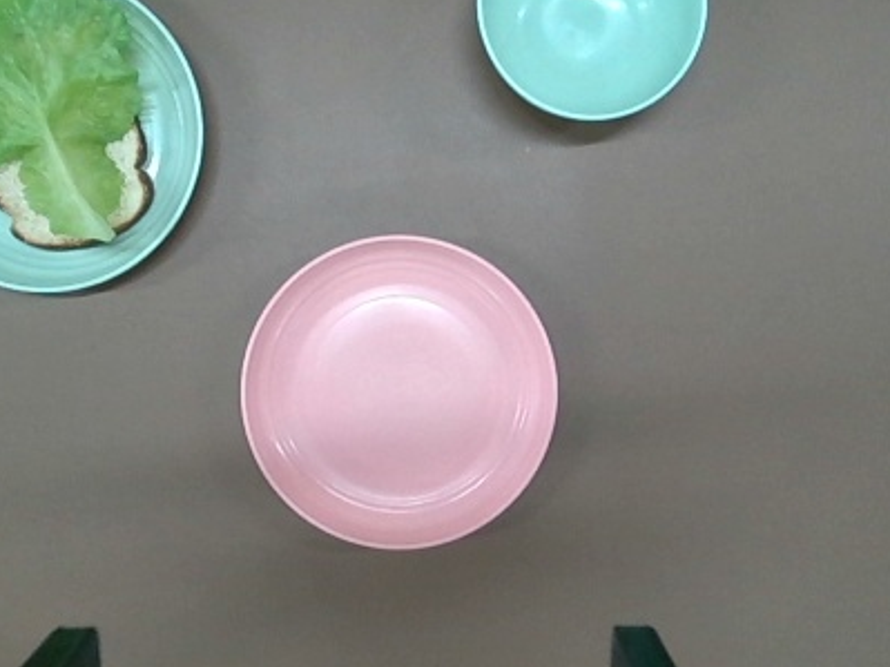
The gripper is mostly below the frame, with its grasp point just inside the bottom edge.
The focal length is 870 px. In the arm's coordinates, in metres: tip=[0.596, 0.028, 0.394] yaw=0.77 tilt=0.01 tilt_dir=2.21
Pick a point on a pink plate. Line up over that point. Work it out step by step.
Pink plate: at (398, 366)
Spot straight below the gripper: (397, 364)
Offset right in the picture ≈ 0.000 m
Offset up in the picture ≈ -0.001 m
Picture right, in the arm's axes = (cos(yaw), sin(yaw)) = (cos(0.77), sin(0.77)) = (0.718, 0.696)
Picture up, in the arm's axes = (-sin(yaw), cos(yaw)) = (-0.696, 0.718)
Move = offset right × picture right + offset up × picture up = 0.000 × (0.718, 0.696) + (-0.001) × (-0.696, 0.718) = (0.001, -0.001) m
New position = tip + move = (0.596, 0.028) + (0.001, -0.001) = (0.597, 0.027) m
Distance to move = √(0.001² + (-0.001)²) = 0.001 m
Lined up to begin with (within 0.02 m)? 0.001 < 0.02, so yes
